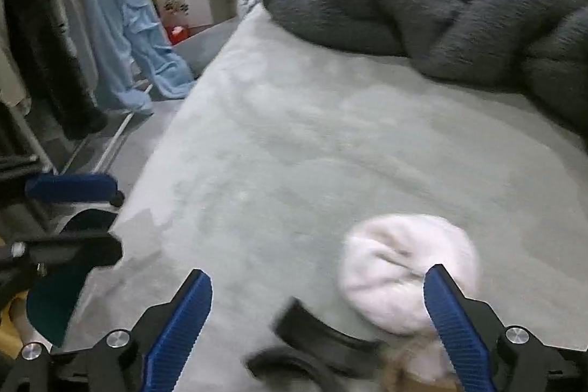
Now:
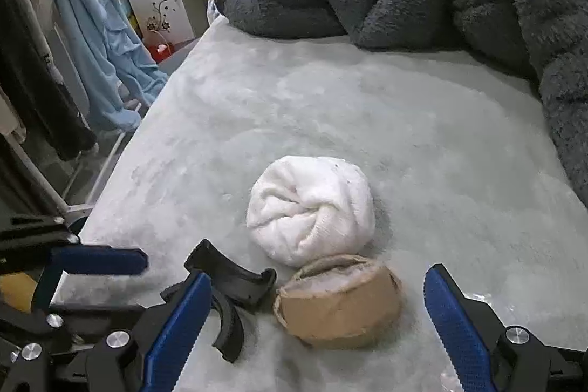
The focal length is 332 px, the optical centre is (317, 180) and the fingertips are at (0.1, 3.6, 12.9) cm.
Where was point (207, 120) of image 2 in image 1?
[266, 136]
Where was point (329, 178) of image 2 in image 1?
[447, 249]
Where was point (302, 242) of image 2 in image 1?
[416, 314]
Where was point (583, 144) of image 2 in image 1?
out of view
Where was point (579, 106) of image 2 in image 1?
out of view
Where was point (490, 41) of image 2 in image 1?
[557, 95]
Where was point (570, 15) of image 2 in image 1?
out of view
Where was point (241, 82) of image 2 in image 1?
[301, 96]
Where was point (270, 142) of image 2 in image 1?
[347, 178]
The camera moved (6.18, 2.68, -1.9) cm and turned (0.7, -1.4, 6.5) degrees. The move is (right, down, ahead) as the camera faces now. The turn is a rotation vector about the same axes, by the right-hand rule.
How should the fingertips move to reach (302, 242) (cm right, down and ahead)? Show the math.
Match in image 1: (416, 314)
Lens distortion: too large to triangulate
Depth by eye ≈ 15.2 cm
Right of the camera = (x − centre x) × depth / focal length = (302 − 317) × 15.2 / 332 = -0.7 cm
Down from the camera = (y − centre y) × depth / focal length = (242 − 180) × 15.2 / 332 = 2.8 cm
From the fingertips = (right, down, depth) − fingertips = (-0.7, 2.8, 15.2) − (0.1, 3.6, 12.9) = (-0.8, -0.8, 2.3) cm
Between the fingers? no
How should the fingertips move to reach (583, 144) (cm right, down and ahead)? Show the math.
Match in image 1: out of view, so can't triangulate
Depth by eye ≈ 16.4 cm
Right of the camera ≈ 17.4 cm
Down from the camera ≈ -2.3 cm
From the fingertips = (right, down, depth) − fingertips = (17.4, -2.3, 16.4) − (0.1, 3.6, 12.9) = (17.3, -5.9, 3.5) cm
Between the fingers? no
